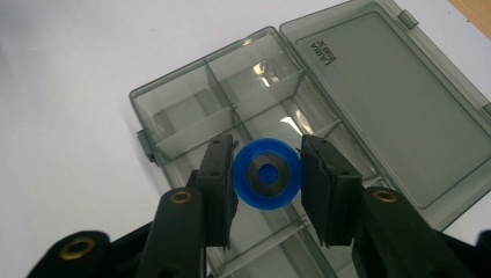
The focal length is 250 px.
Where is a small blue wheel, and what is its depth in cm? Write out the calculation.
Location: (255, 194)
Edge pixels: (268, 138), (268, 210)
Size in the image = 210 - 138 = 72 px
Actual size ≈ 2.6 cm
Depth = focal length · actual size / size in the image = 250 · 2.6 / 72 = 9.0 cm
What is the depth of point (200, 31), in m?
0.26
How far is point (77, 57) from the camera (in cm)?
24.8
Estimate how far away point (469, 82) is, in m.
0.23
